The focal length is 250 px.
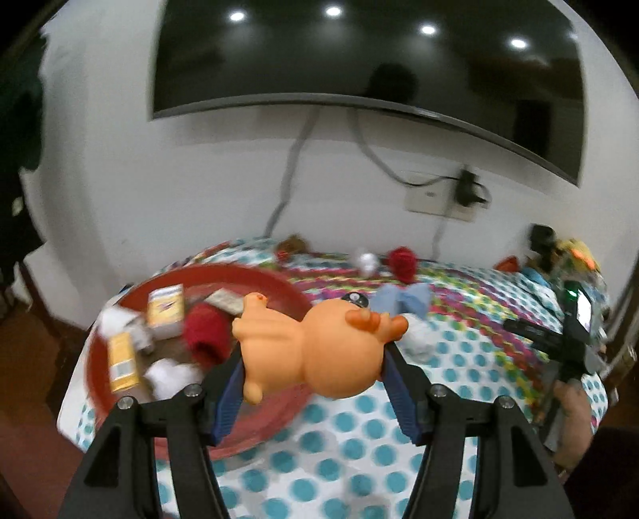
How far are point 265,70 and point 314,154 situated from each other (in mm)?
200

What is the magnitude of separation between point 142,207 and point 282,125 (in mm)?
415

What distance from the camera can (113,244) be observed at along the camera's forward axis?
572 millimetres

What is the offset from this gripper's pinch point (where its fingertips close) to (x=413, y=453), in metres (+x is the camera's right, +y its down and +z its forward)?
(0.103, 0.151, 0.061)

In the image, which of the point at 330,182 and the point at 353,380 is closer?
the point at 353,380

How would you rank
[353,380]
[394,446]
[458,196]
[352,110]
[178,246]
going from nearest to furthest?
[353,380]
[394,446]
[352,110]
[458,196]
[178,246]

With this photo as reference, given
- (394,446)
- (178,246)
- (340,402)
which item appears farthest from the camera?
(178,246)

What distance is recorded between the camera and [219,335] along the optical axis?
255 millimetres

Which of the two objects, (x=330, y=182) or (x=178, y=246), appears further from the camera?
(x=178, y=246)

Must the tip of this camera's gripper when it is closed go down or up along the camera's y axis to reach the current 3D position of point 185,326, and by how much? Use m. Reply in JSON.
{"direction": "down", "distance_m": 0.025}

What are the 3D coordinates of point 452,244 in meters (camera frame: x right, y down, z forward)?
(0.332, -0.075, 0.525)

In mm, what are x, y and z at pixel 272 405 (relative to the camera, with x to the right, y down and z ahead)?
(-46, 142, 240)

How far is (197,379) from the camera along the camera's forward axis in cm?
22.5

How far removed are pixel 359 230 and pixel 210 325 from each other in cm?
37.5

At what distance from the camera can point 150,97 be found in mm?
281

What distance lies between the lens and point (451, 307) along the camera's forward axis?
1.327 feet

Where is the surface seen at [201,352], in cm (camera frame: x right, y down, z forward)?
(-12.2, 8.2, 23.5)

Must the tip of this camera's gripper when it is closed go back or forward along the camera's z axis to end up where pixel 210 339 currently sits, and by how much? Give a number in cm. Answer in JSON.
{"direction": "forward", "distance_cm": 10.8}

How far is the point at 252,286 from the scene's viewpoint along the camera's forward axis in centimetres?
41.3

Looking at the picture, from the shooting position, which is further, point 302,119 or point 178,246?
point 178,246

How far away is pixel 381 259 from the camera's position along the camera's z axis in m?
0.535

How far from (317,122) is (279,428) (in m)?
0.483

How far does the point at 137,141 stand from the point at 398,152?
0.600 metres

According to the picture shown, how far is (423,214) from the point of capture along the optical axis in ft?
1.618

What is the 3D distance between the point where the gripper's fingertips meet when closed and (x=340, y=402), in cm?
16.3

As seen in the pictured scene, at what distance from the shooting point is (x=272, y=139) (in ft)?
1.400

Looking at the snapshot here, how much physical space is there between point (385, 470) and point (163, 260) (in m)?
0.685
